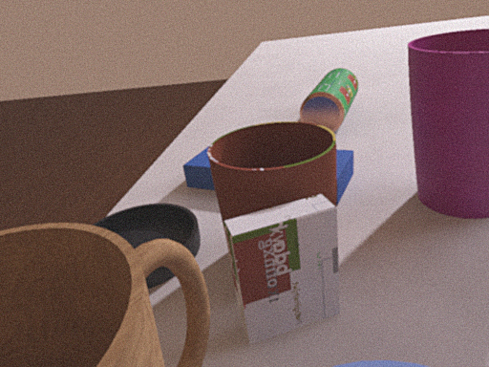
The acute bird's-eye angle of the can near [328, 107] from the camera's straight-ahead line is 26 degrees.
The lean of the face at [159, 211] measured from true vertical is 2 degrees.
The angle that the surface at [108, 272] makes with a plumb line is 3 degrees.
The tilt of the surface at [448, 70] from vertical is 5 degrees.
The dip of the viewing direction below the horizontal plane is 26 degrees.
